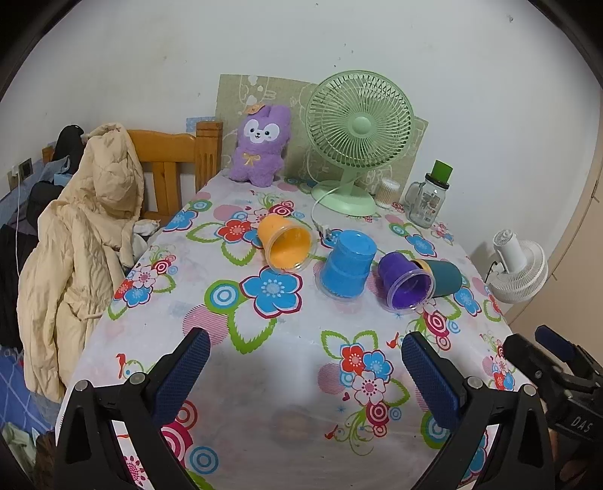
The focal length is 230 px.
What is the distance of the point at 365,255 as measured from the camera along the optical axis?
0.28 m

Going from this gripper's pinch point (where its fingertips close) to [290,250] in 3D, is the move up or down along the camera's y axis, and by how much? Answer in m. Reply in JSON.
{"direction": "up", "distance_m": 0.056}

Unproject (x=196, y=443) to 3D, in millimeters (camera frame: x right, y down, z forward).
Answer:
(-98, 165, 147)

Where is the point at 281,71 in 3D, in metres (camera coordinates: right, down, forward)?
(-0.059, -0.506, 0.453)

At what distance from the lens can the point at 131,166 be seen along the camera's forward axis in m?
0.54

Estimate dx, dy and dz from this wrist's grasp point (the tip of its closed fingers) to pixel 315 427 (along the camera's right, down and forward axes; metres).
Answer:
(0.011, 0.126, 0.055)

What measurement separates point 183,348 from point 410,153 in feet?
2.37

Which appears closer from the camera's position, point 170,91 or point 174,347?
point 174,347

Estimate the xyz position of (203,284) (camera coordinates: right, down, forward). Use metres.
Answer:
(-0.137, 0.029, 0.295)

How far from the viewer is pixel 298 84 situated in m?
0.48

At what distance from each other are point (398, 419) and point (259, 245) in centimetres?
32.7

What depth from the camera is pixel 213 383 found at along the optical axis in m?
0.20

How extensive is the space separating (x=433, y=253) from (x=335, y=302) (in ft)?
1.04

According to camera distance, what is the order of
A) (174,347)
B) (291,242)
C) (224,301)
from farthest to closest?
(291,242) → (224,301) → (174,347)

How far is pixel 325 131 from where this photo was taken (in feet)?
1.31

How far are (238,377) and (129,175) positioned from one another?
633 mm

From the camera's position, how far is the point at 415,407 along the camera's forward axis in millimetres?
211

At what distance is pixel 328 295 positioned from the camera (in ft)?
1.07

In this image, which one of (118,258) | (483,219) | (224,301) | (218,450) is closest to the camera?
(218,450)

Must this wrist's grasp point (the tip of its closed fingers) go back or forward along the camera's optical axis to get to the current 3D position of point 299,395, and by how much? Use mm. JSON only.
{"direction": "forward", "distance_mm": 79}

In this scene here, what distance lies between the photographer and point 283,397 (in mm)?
206

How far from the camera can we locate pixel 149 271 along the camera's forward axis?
0.933ft

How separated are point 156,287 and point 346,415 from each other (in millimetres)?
284

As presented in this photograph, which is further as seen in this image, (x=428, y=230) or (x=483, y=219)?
(x=483, y=219)

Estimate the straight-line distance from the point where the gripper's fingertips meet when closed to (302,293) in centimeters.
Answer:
18.8

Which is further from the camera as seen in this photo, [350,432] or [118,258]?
[118,258]

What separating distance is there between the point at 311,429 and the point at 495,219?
38.81 inches
